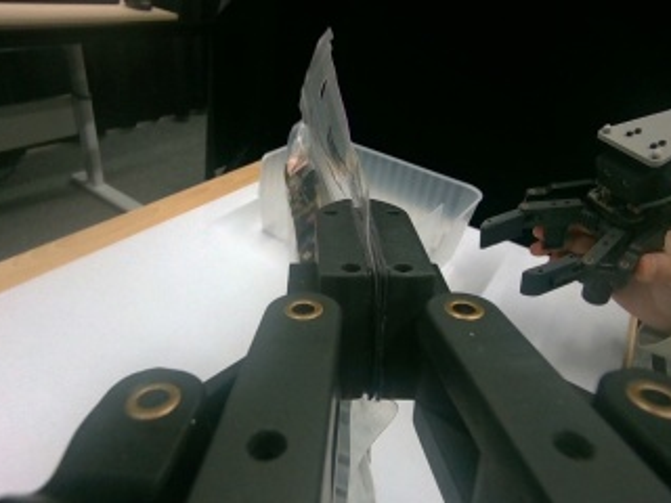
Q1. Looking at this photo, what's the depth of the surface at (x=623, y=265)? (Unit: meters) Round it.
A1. 0.32m

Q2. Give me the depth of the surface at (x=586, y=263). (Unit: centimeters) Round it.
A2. 32cm

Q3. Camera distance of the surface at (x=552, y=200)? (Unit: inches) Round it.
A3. 15in

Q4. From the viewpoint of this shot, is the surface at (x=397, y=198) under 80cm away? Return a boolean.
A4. true

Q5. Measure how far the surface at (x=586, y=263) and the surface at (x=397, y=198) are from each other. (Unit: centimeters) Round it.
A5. 29cm

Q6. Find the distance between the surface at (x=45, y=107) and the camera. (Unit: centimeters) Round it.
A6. 161cm

